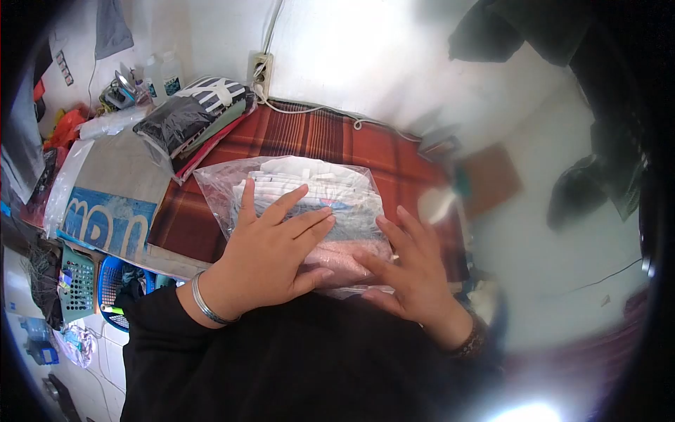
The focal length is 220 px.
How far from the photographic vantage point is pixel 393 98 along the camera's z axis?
694mm

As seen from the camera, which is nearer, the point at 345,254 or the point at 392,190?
the point at 345,254

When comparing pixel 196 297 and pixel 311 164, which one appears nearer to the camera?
pixel 196 297

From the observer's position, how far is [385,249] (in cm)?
26.8

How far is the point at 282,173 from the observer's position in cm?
30.8

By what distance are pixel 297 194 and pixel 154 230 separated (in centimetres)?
49.6

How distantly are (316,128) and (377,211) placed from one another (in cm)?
52.5

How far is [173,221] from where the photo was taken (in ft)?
1.56

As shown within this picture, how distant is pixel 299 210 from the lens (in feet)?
0.90

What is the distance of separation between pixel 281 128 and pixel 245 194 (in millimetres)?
529

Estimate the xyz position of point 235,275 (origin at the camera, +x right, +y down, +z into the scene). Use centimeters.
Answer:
(-9.1, 5.5, 20.0)

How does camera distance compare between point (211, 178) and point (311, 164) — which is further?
point (311, 164)

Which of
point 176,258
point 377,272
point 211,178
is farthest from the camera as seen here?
point 176,258

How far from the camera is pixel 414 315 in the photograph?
23.6cm

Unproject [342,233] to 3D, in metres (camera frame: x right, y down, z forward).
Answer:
(0.022, 0.017, 0.273)

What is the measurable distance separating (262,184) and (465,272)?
723 millimetres

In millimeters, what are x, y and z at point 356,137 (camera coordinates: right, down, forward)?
(111, -297, 734)

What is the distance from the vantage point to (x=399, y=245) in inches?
9.48

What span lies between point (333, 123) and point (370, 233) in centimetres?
59.0

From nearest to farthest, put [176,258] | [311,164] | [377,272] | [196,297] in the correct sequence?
[196,297], [377,272], [311,164], [176,258]

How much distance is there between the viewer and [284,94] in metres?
0.70

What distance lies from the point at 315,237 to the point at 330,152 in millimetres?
497

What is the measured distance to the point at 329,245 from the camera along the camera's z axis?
0.26 meters
